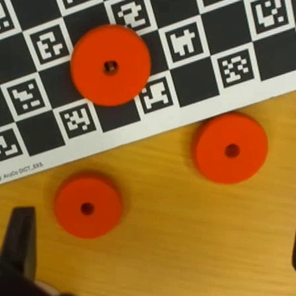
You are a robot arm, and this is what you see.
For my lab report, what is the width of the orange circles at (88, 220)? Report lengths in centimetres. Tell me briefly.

The width of the orange circles at (88, 220) is 3.7cm.

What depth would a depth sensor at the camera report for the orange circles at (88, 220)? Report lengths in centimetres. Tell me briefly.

The orange circles at (88, 220) has a depth from the camera of 25.8cm.

